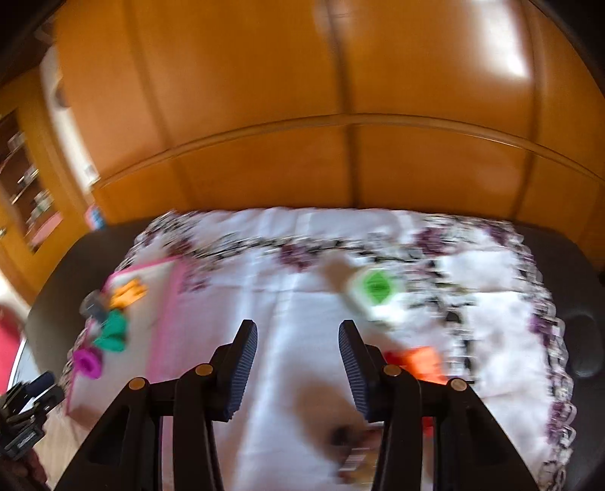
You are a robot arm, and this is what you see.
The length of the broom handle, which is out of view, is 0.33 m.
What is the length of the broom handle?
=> The broom handle is 0.33 m long.
Work out how far the surface at (298, 81) is from the camera's viewpoint.
=> 29.5 centimetres
Assess if the surface at (256, 263) is at a larger distance from the camera than the tray located at (164, 318). Return a boolean.
=> true
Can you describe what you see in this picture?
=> My two black gripper fingers are over a white cloth with a patterned border, with several small colourful objects on it, a pink-edged white tray on the left and a curved brown panel behind.
The surface at (143, 334) — depth?
=> 28.0 centimetres
The surface at (220, 142) vs the surface at (370, 106): is the first one farther from the camera? Return a boolean.
=> true
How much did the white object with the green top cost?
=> I can't tell from a photo.
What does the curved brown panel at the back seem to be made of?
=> It seems to be made of polished wood.
